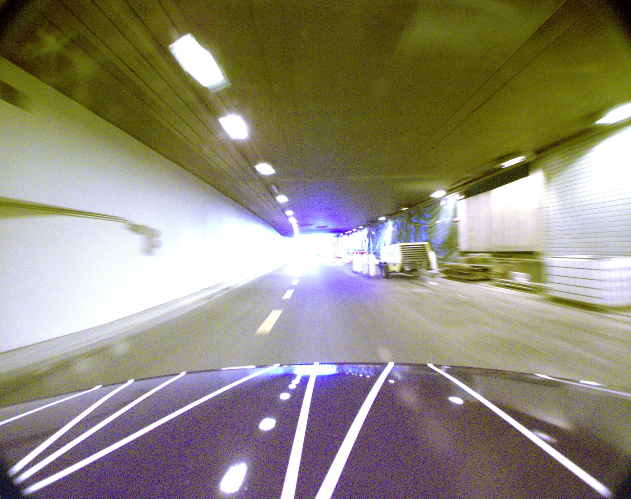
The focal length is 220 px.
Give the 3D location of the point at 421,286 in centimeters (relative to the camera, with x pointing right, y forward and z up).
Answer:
(423, 892, -139)

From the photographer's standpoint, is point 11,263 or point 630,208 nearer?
point 11,263

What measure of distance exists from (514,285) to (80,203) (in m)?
11.6

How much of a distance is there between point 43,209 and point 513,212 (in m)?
12.4

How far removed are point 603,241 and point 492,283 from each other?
11.1 ft

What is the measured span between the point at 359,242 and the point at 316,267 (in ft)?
42.1

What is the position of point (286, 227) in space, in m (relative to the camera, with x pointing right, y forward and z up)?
(-3.63, 26.99, 2.92)

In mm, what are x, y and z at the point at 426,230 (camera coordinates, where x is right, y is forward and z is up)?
(6924, 13966, 1365)

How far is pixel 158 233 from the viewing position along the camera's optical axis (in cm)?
634

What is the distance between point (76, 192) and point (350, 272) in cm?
1316

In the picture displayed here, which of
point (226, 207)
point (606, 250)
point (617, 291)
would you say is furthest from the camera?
point (226, 207)

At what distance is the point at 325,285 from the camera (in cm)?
1017

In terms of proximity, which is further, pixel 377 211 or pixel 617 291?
pixel 377 211

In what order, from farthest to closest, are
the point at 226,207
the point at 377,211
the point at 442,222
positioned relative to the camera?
the point at 377,211 → the point at 442,222 → the point at 226,207

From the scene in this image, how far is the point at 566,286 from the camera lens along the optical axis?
529 centimetres

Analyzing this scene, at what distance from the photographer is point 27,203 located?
345cm

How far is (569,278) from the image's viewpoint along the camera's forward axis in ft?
17.1

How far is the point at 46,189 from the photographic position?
371 cm

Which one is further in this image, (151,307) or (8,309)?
(151,307)

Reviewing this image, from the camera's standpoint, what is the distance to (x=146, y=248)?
5.70 meters

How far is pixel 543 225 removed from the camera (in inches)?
276

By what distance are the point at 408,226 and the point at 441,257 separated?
4.87 metres

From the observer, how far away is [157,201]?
20.6ft
